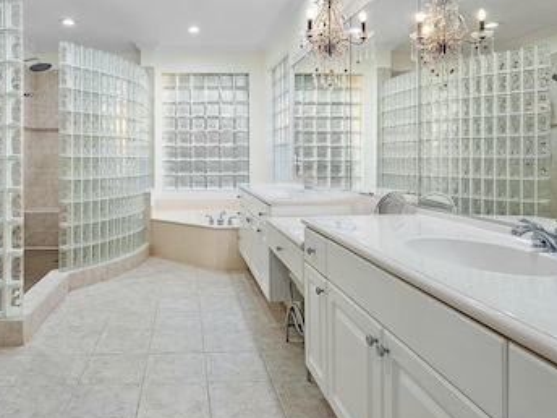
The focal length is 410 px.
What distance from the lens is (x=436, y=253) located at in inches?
62.4

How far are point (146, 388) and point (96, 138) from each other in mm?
2217

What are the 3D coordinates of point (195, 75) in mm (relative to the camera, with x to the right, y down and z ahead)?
(-1051, -1670, 4789)

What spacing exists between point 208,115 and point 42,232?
2.52 meters

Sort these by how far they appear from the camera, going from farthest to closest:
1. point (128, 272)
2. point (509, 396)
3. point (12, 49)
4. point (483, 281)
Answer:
1. point (128, 272)
2. point (12, 49)
3. point (483, 281)
4. point (509, 396)

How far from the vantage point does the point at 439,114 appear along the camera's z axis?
76.2 inches

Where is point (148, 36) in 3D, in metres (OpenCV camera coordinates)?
(-1.47, -1.96, 4.20)

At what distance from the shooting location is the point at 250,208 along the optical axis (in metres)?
3.47

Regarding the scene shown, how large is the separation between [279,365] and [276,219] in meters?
0.85

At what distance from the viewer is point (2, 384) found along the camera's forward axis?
1854 millimetres

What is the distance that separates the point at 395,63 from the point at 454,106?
1.68 ft

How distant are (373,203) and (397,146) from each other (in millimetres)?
435

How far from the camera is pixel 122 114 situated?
142 inches

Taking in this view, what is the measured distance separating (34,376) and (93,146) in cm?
197

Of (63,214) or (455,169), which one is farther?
(63,214)

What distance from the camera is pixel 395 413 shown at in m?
1.24

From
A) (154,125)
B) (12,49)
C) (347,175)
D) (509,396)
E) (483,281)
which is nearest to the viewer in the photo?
(509,396)

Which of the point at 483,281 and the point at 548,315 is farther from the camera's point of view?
the point at 483,281

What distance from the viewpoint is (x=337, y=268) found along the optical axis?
160cm

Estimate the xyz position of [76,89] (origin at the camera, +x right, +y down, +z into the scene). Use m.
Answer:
(-1.70, -1.00, 3.06)

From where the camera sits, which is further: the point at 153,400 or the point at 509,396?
the point at 153,400

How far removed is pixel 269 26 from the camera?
4204 mm

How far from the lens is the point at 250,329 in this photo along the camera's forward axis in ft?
8.96
